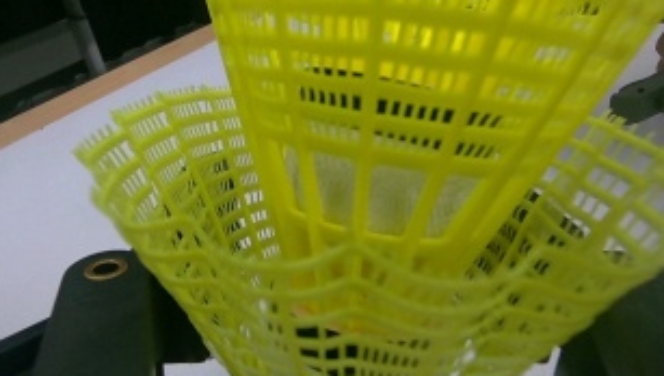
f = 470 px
Tell me if the surface at (61, 230) is nearer to the camera than 0.39 feet.
A. No
B. Yes
=> A
When you look at this photo, can you tell me which of the two, the surface at (174, 52) or the surface at (42, 22), is positioned farther away from the camera that took it?
A. the surface at (42, 22)
B. the surface at (174, 52)
=> A
Which is the more distant of the surface at (117, 46) and the surface at (74, 42)?
A. the surface at (74, 42)
B. the surface at (117, 46)
=> B
Quick one: how much further out is the surface at (195, 20) than the surface at (50, 9)?
A. 3 feet
B. 2 feet
=> A
